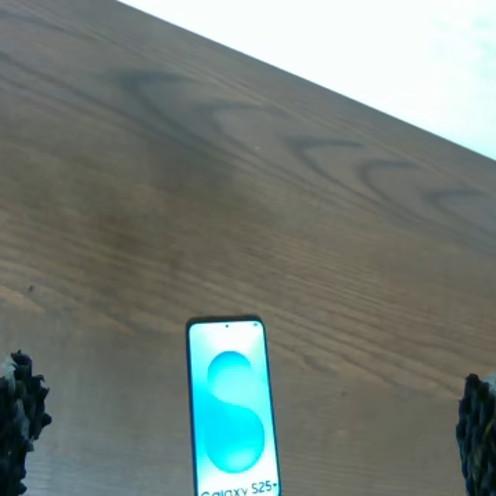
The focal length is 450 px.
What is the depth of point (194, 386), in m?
0.389
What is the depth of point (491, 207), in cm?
61.9
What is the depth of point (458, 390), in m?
0.500
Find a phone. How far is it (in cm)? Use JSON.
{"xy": [228, 357], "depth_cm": 40.6}
